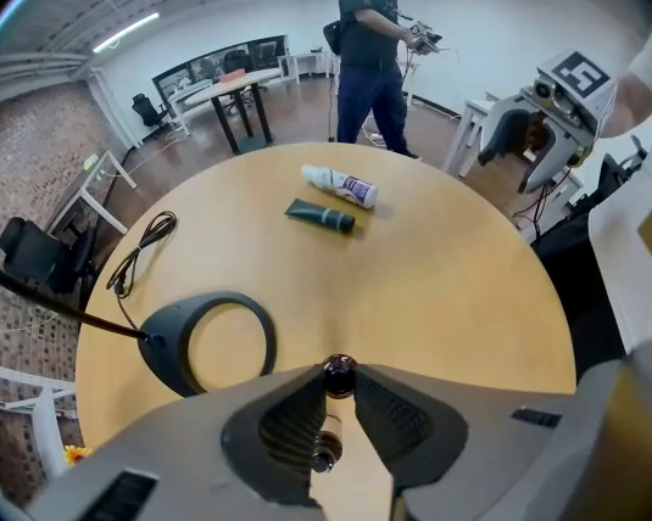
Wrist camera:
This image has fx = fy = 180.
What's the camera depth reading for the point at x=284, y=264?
25.5 cm

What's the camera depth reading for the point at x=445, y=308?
20.8 cm

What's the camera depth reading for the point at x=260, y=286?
24.1 cm

